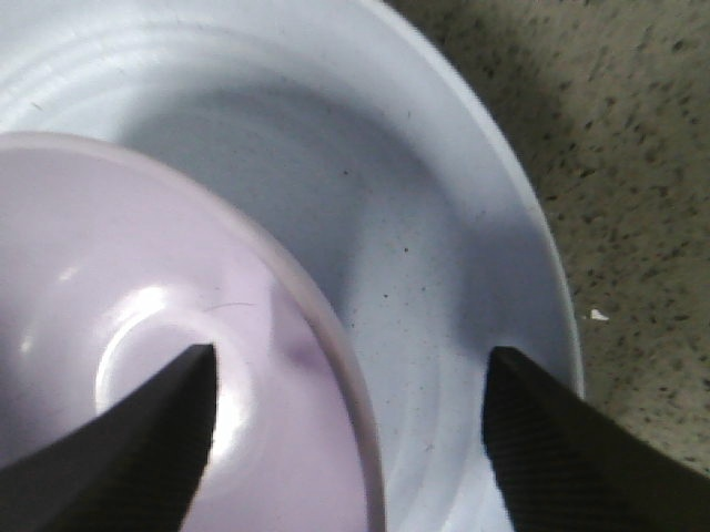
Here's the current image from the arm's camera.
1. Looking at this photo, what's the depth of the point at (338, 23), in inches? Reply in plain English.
From where the picture was taken, the point at (338, 23) is about 5.1 in away.
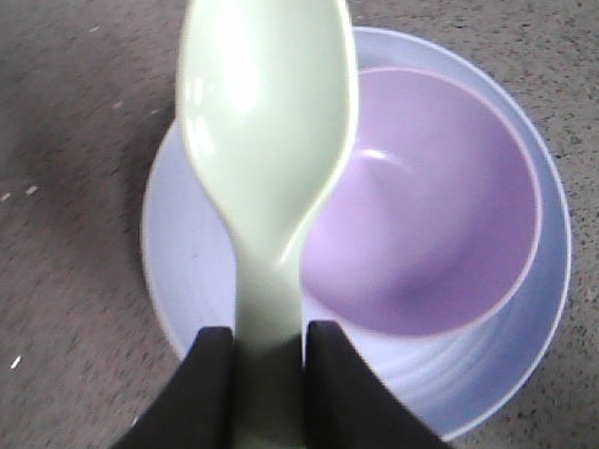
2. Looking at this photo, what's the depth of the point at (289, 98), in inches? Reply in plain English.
From where the picture was taken, the point at (289, 98) is about 5.3 in away.
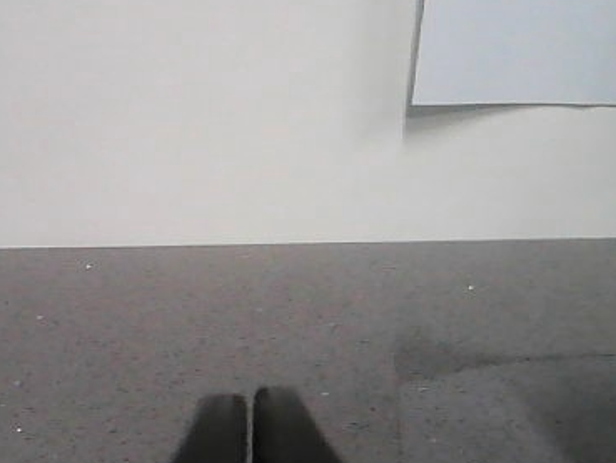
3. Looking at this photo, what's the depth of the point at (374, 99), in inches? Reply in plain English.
From where the picture was taken, the point at (374, 99) is about 26.7 in away.
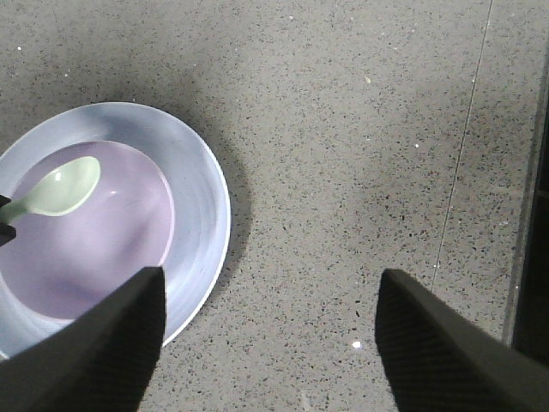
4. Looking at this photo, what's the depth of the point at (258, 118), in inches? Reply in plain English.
From where the picture was taken, the point at (258, 118) is about 15.6 in away.
